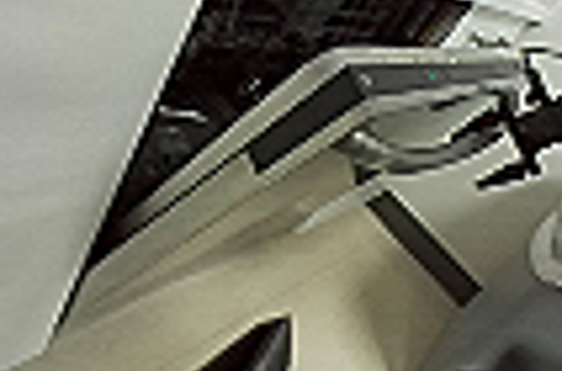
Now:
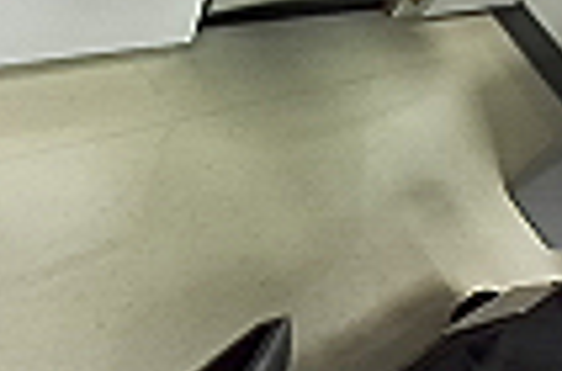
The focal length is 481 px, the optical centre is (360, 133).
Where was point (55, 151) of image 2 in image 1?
out of view
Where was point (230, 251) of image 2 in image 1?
out of view
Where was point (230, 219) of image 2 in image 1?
out of view
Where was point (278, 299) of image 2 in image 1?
out of view
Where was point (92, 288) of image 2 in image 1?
out of view
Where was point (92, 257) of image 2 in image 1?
out of view
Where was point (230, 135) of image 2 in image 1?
hidden
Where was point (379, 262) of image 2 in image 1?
out of view
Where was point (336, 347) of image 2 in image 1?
out of view
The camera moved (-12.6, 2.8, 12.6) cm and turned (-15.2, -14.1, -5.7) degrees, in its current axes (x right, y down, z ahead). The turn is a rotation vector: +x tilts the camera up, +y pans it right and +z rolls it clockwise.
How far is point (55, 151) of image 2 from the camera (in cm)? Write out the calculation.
In image 1: out of view, so can't triangulate
Depth ≈ 75.5 cm
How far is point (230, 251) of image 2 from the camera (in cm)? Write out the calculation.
In image 1: out of view, so can't triangulate
Depth ≈ 80.6 cm
